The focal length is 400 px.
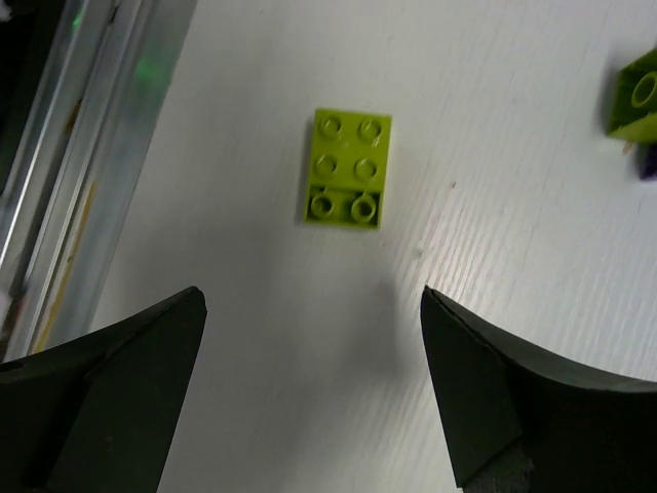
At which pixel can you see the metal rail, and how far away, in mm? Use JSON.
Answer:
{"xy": [93, 154], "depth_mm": 187}

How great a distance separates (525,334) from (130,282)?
18.2 centimetres

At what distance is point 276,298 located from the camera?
0.602 ft

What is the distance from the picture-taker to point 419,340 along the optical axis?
0.181 meters

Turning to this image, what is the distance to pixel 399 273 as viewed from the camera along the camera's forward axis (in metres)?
0.181

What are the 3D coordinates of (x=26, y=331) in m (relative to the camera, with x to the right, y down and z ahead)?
(-0.143, 0.037, 0.188)

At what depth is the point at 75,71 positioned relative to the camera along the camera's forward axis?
186 mm

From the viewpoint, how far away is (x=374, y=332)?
0.182 meters

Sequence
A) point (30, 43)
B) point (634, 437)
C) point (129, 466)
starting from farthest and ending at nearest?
point (30, 43)
point (129, 466)
point (634, 437)

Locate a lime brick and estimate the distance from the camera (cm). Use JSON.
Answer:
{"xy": [348, 182], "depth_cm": 16.5}

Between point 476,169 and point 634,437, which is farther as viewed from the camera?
point 476,169

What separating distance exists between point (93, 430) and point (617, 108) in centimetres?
22.4

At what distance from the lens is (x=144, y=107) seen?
186 millimetres

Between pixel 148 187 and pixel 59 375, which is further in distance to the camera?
pixel 148 187

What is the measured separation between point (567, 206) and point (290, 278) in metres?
0.129

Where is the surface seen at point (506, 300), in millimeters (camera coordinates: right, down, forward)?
(80, 21, 180)

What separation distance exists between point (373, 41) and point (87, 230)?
15.9cm

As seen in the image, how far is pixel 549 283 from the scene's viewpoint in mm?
179

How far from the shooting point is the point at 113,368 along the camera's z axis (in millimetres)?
86
